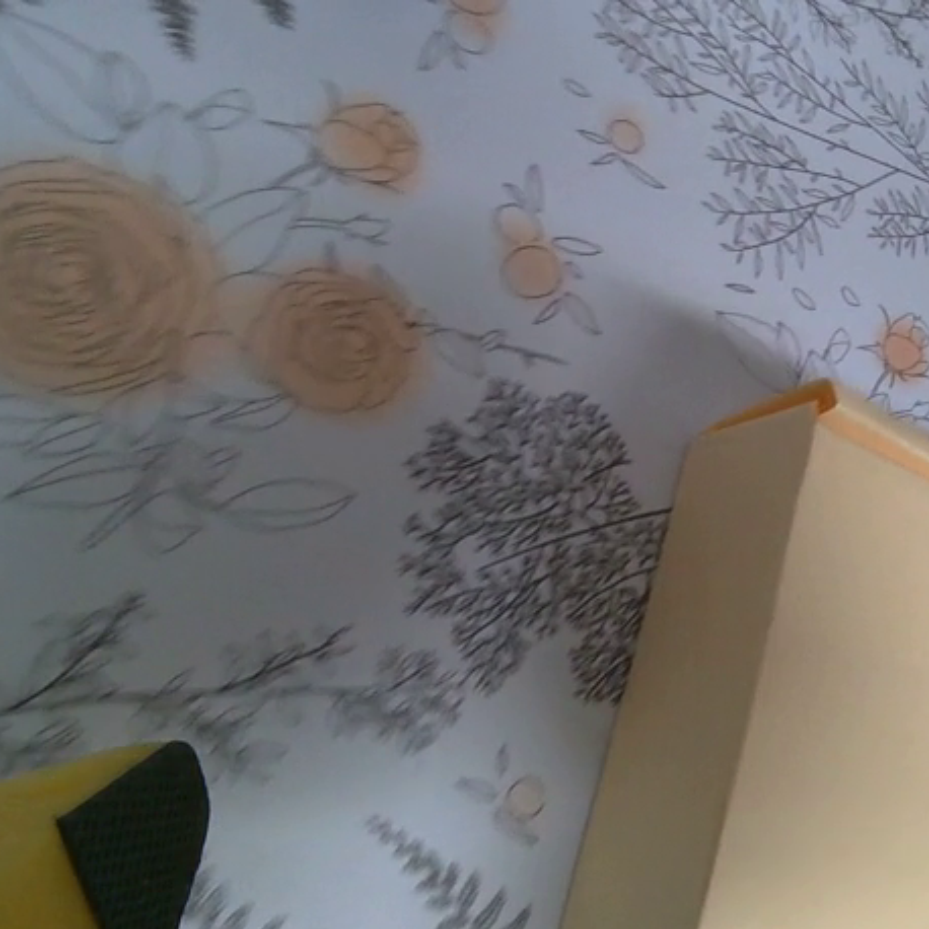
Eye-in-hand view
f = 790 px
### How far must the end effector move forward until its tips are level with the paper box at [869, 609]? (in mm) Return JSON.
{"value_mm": 41}

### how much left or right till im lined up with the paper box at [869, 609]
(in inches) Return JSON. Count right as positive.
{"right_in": 1.9}

